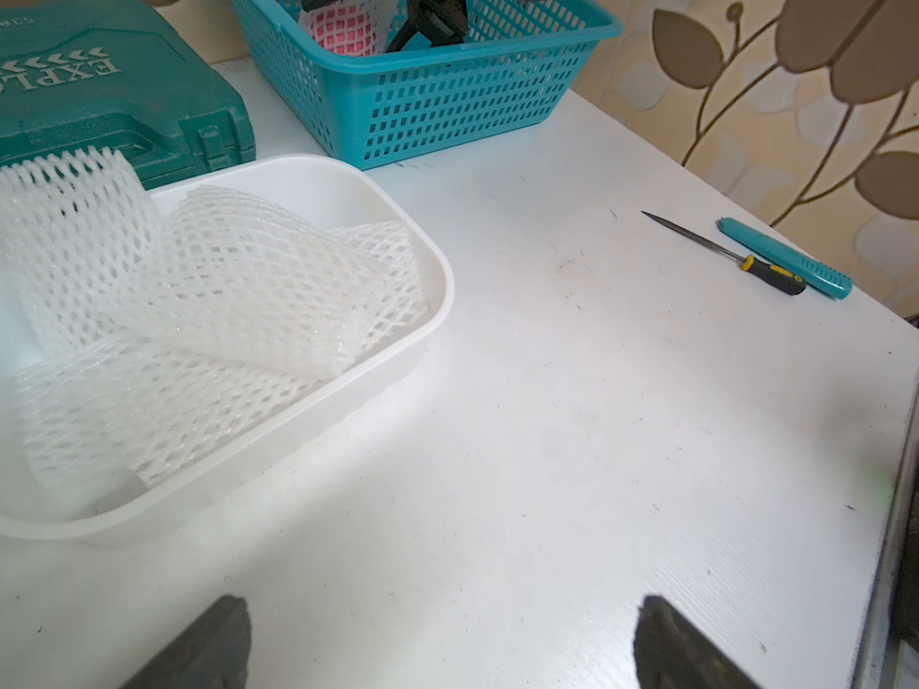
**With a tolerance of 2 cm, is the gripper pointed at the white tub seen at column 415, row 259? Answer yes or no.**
No.

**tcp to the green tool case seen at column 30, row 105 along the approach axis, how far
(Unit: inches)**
10.3 in.

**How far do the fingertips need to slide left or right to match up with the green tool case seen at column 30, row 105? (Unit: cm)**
Left: 27.0 cm.

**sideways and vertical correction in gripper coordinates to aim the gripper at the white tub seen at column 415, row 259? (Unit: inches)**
Left: 0.7 in, then up: 1.1 in.

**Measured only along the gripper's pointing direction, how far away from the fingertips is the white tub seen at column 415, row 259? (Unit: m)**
0.206 m.

